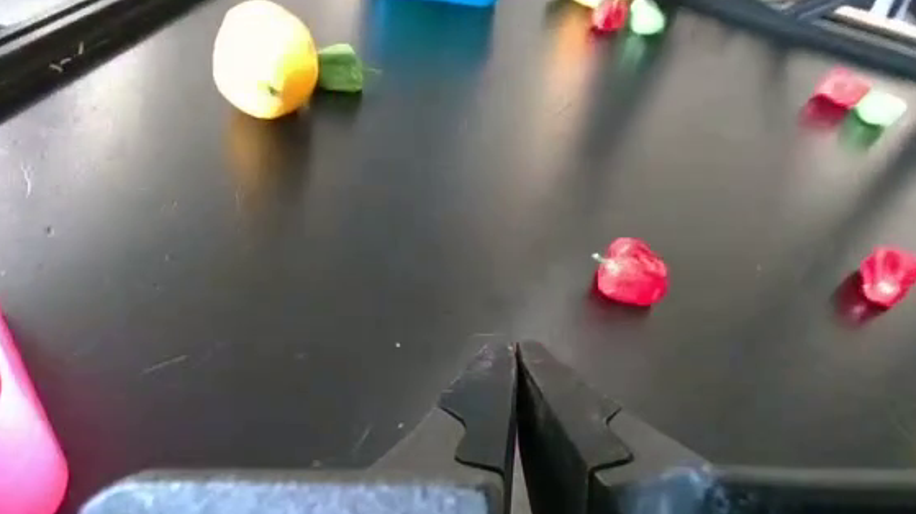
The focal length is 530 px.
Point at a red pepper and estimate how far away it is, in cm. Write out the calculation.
Pixel: (633, 269)
Opposite edges: (597, 271), (667, 271)
Size in the image = 667 − 597 = 70 px
Real size ≈ 3.4 cm
Distance from the camera = focal length × real size / size in the image = 530 × 3.4 / 70 = 25.7 cm
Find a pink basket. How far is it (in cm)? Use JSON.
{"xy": [2, 455], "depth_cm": 13.7}
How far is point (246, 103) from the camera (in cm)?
28.3
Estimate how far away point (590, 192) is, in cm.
31.2
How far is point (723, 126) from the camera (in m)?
0.398
